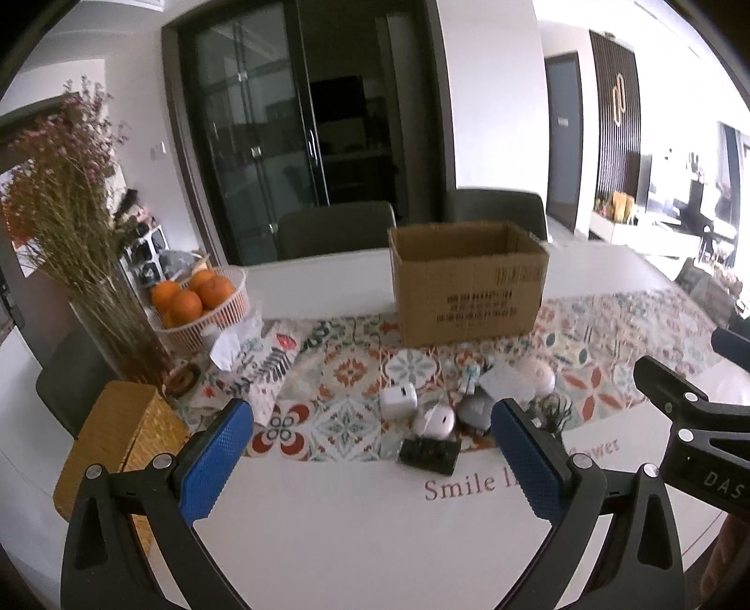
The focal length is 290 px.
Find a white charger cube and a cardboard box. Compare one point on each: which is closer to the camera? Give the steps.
White charger cube: at (399, 399), depth: about 33.5 cm
Cardboard box: at (464, 280), depth: about 38.2 cm
Depths: 33.5 < 38.2
Closer: white charger cube
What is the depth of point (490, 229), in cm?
48.3
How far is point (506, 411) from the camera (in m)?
0.096
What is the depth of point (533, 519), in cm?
22.0
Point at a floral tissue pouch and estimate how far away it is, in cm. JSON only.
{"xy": [264, 363], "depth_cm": 39.3}
